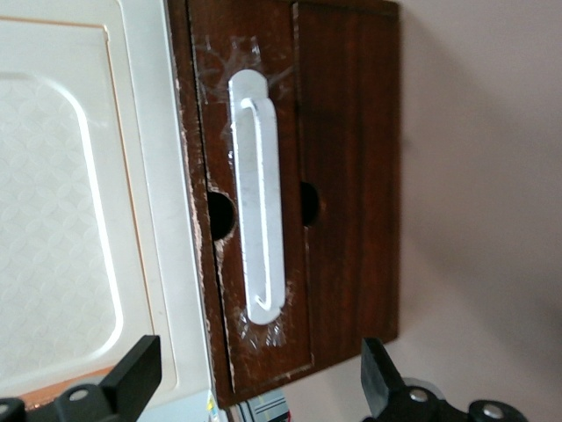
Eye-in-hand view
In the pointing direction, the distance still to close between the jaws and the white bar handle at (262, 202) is 109 mm.
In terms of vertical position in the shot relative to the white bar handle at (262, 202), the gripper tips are further down.
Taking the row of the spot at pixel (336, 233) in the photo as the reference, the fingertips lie below it.
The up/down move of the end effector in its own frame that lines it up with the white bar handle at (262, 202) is 45 mm up.
